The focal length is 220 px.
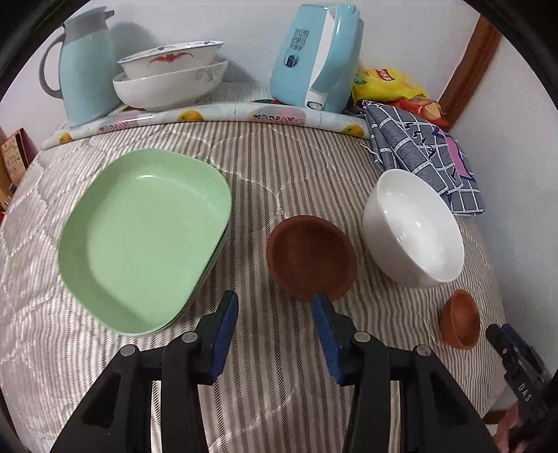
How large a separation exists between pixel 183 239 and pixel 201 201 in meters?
0.03

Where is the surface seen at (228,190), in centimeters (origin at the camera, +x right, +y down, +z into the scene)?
(-3.3, -3.6, 14.4)

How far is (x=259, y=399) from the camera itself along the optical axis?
12.6cm

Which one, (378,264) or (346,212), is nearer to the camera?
(378,264)

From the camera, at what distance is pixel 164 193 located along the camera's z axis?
167mm

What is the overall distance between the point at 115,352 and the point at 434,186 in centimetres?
37.5

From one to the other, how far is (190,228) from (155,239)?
0.03 metres

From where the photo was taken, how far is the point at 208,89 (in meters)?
0.25

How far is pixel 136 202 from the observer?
162mm

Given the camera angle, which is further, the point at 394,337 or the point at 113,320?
the point at 394,337

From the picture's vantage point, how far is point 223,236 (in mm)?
139

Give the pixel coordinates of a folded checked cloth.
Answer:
(425, 153)

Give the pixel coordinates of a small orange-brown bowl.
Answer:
(459, 320)

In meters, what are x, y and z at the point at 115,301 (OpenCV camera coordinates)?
(-0.123, 0.045, 0.127)

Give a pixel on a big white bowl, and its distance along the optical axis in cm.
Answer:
(413, 228), 20.4 cm

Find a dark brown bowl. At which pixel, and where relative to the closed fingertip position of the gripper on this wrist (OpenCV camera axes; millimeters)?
(312, 256), offset (30, -24, 43)

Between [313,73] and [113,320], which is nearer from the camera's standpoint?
[113,320]

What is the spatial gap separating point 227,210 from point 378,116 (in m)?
0.27

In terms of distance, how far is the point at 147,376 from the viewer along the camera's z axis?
0.06 metres

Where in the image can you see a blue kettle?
(317, 55)

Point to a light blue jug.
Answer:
[87, 69]

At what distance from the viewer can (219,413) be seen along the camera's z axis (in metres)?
0.12

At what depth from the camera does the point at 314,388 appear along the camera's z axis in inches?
5.33
